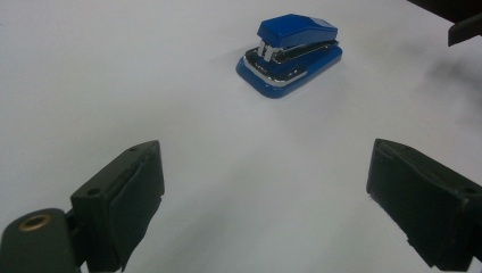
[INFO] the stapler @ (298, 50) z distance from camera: 24.3 centimeters
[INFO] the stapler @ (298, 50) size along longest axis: 10.6 centimeters
